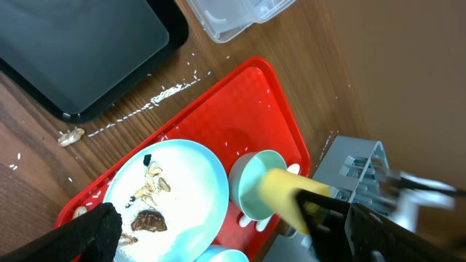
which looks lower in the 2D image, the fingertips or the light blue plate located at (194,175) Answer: the fingertips
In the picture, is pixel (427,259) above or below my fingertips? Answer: below
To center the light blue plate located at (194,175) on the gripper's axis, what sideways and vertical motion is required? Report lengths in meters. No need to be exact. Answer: left by 0.06 meters, down by 0.14 meters
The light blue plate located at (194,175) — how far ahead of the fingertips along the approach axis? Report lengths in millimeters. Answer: ~217 millimeters
